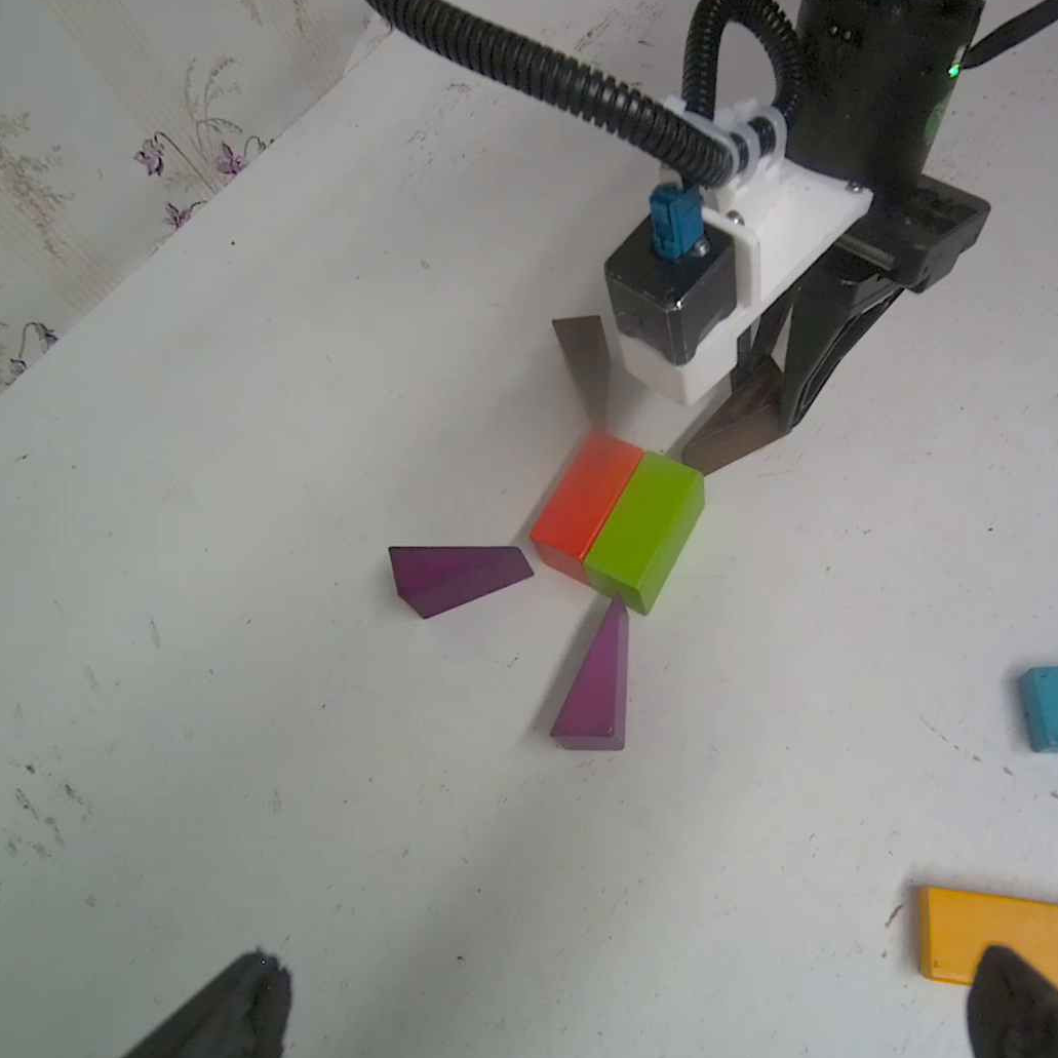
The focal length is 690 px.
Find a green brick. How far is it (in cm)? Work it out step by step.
Location: (655, 515)
Endpoints: (613, 593), (680, 463)
Size in the image = sqrt((680 - 613)**2 + (593 - 463)**2) = 146 px
Actual size ~ 6.3 cm
Depth = focal length * actual size / size in the image = 690 * 6.3 / 146 = 29.8 cm
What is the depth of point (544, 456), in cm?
36.1
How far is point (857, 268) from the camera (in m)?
0.25
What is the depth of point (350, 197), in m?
0.46
